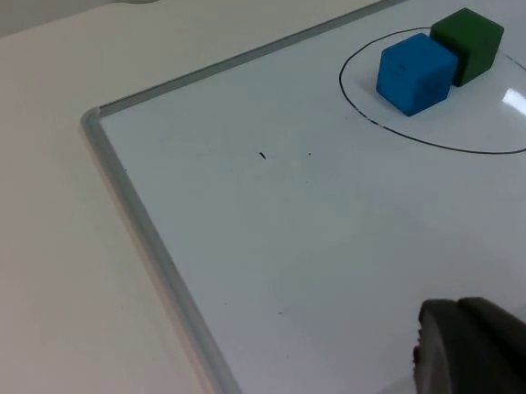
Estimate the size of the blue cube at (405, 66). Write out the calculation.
True size ≈ 7.8 cm
Opposite edges: (384, 50), (446, 96)
Size in the image = √((446 - 384)² + (96 - 50)²) = 77 px
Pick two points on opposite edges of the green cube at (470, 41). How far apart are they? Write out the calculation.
True size ≈ 6.6 cm
Opposite edges: (454, 12), (486, 69)
Size in the image = √((486 - 454)² + (69 - 12)²) = 65 px
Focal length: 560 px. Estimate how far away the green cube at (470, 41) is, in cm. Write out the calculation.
Depth = focal length · true size / size in the image = 560 · 6.6 / 65 = 56.9 cm
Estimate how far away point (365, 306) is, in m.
0.42
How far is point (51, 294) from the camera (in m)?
0.45
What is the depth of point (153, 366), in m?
0.40
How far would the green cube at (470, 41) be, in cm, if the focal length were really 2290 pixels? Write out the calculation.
Depth = focal length · true size / size in the image = 2290 · 6.6 / 65 = 232.5 cm
